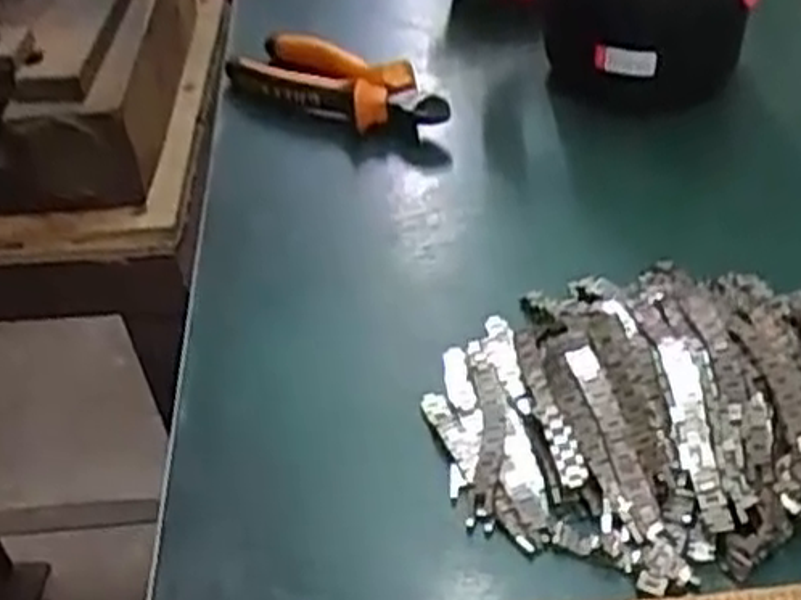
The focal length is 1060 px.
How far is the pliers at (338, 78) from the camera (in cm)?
65.3
